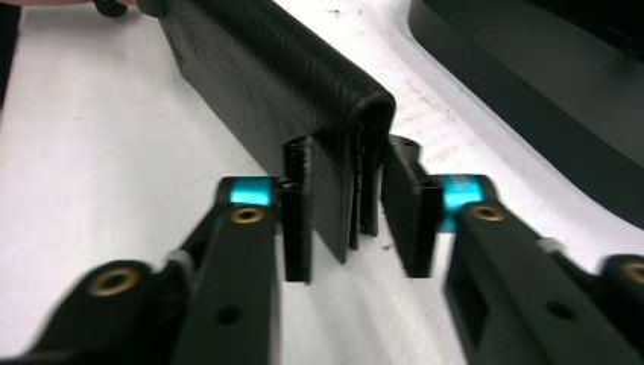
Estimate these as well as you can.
Prompt: Check whether the distance from the camera to the case at (266, 69) is below 6 centimetres.
Response: No

Prompt: How far into the scene is point (454, 34), counting from the camera (cm)? Digits only.
Response: 22.0

Prompt: Please tell me the depth of point (322, 224) as seen from the camera. Measure in cm. Digits only.
Response: 14.3

Prompt: Tell me how far into the scene point (284, 34) sits, measured from the camera. Measure in cm. Digits only.
Response: 11.5

